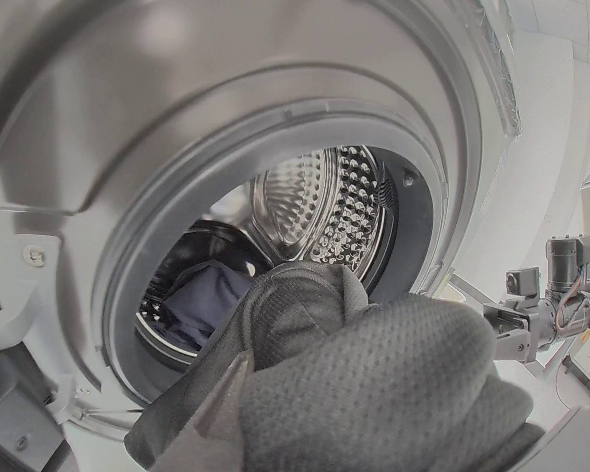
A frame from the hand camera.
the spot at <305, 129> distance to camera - 0.093 meters
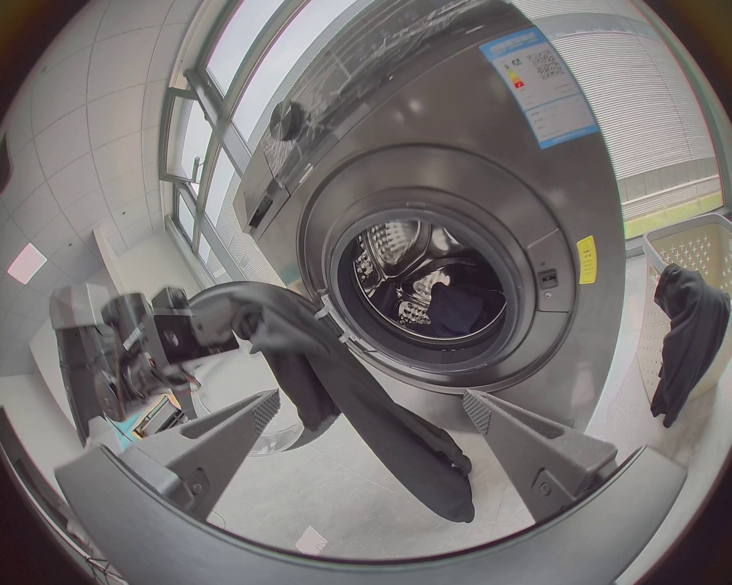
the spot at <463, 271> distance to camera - 0.520 meters
